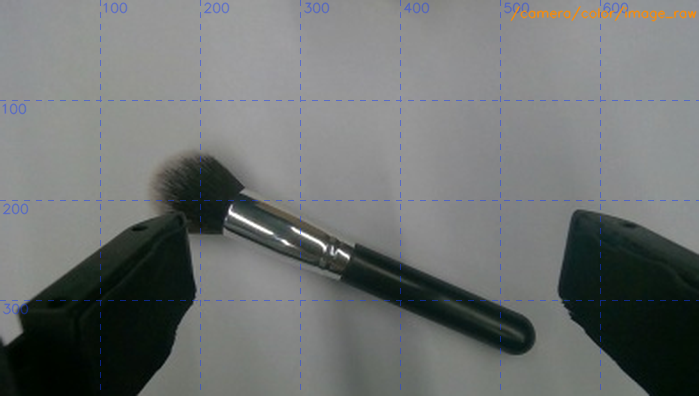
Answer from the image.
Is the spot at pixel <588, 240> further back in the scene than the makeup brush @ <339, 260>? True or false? False
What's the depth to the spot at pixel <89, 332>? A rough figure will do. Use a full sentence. From the viewpoint of this photo, the spot at pixel <89, 332> is 56 mm away.
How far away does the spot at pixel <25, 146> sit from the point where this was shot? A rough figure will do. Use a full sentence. The spot at pixel <25, 146> sits 171 mm from the camera.
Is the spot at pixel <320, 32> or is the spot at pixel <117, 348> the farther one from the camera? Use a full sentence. Depth comparison of the spot at pixel <320, 32> and the spot at pixel <117, 348>: the farther is the spot at pixel <320, 32>.
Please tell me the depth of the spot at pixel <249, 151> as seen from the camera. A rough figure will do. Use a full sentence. In camera coordinates, the spot at pixel <249, 151> has a depth of 173 mm.
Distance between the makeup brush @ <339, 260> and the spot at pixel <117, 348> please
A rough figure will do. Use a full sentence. The Euclidean distance from the makeup brush @ <339, 260> to the spot at pixel <117, 348> measures 95 mm.
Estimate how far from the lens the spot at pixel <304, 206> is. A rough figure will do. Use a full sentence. Along the camera's viewing axis, the spot at pixel <304, 206> is 171 mm out.
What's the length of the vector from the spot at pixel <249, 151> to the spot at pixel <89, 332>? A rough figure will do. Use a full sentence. Going straight from the spot at pixel <249, 151> to the spot at pixel <89, 332> covers 125 mm.
